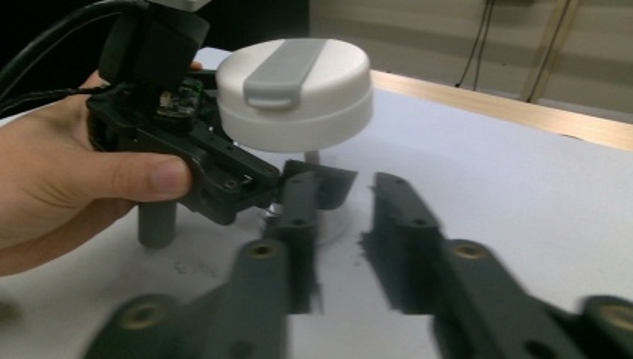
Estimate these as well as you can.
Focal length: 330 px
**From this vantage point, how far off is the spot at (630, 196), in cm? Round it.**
24 centimetres

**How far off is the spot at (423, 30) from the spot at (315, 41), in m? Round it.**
1.37 metres

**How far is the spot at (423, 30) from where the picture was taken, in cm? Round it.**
136 centimetres

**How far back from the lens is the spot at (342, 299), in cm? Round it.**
19 centimetres

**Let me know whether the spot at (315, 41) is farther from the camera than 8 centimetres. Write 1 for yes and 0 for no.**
1

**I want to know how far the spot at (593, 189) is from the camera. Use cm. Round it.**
25 centimetres

